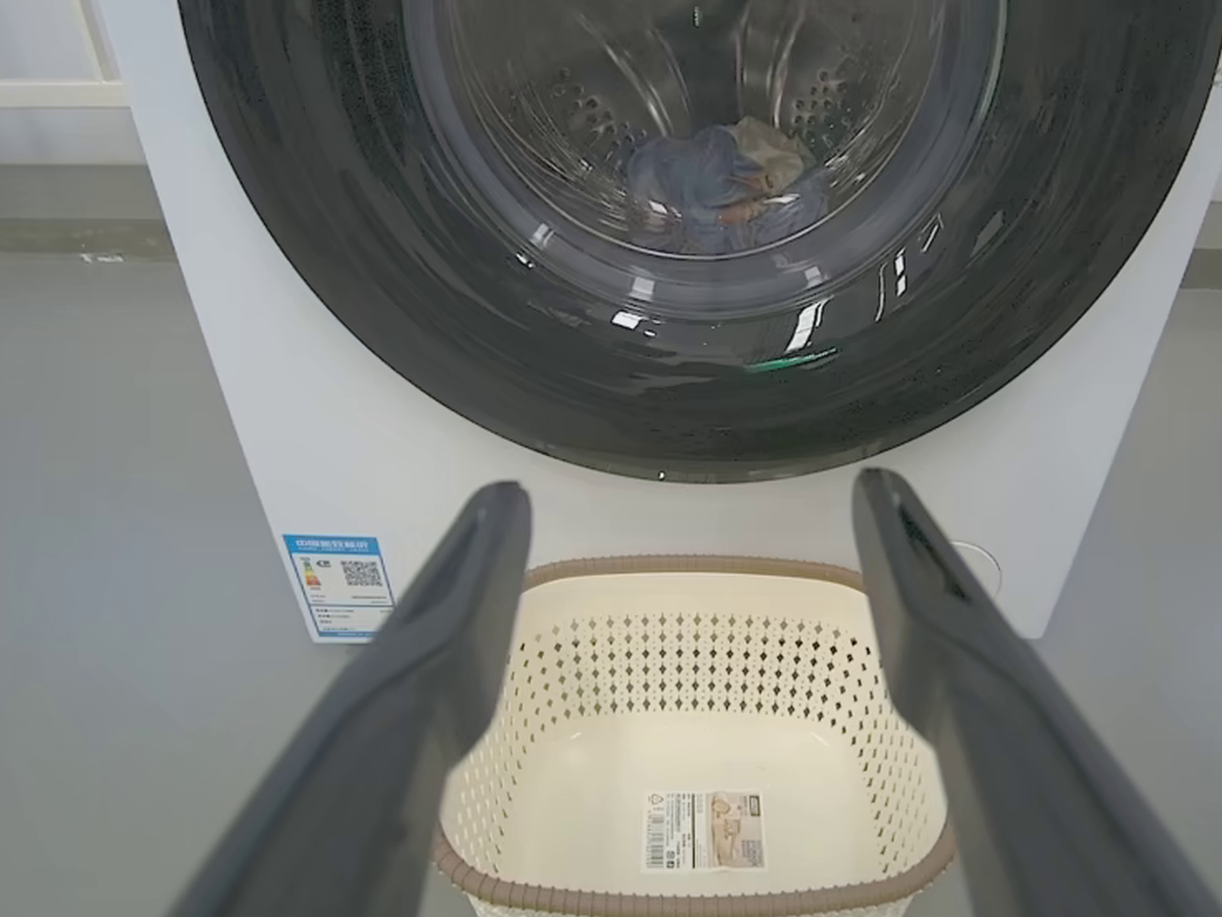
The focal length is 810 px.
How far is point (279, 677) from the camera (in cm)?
60.3
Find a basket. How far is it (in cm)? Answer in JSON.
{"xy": [697, 824], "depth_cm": 51.6}
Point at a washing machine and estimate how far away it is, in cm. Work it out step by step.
Position in the image: (470, 67)
Edge pixels: (163, 208), (1204, 208)
Size in pixels = 1204 − 163 = 1041 px
Physical size ≈ 56.6 cm
Depth = focal length × physical size / size in pixels = 810 × 56.6 / 1041 = 44.0 cm
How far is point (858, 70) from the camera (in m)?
0.434
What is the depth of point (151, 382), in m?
0.892
